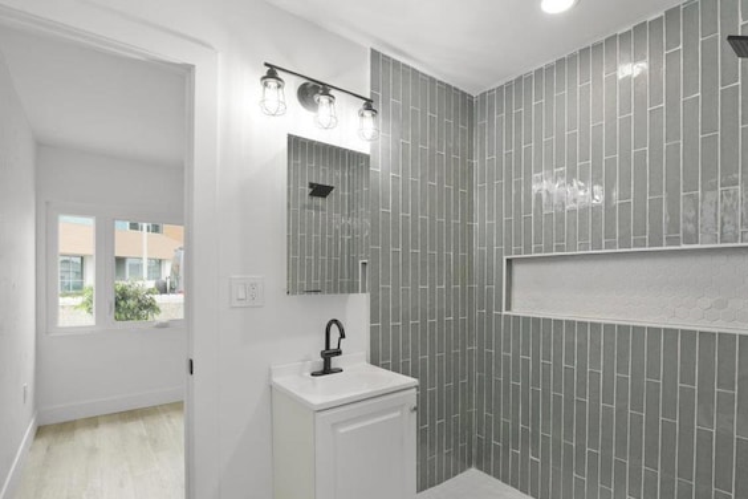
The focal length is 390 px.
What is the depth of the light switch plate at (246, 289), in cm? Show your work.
Endpoints: (230, 291), (263, 291)
True size ≈ 14.6 cm
Size in the image = 263 − 230 = 33 px
Distance = focal length × true size / size in the image = 390 × 14.6 / 33 = 172.5 cm
